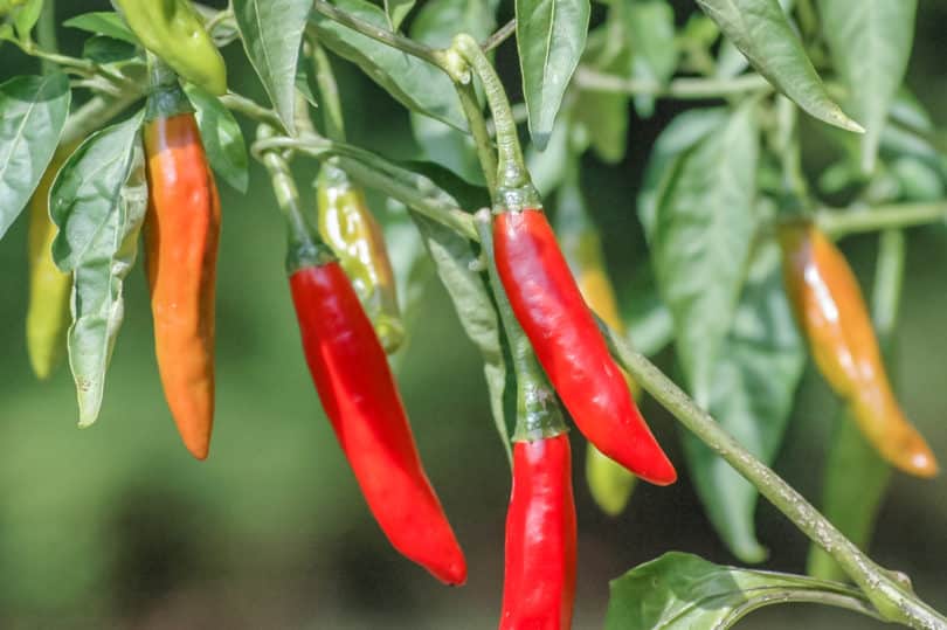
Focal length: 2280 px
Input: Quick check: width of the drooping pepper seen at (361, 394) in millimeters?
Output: 13 millimetres or so.
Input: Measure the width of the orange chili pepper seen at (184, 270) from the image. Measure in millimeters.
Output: I'd estimate 11 millimetres.
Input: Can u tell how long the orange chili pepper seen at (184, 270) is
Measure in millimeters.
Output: It's 60 millimetres long.
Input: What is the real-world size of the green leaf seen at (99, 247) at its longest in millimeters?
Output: Around 47 millimetres long.
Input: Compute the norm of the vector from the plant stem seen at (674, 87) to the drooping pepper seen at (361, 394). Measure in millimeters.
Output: Around 177 millimetres, point to point.
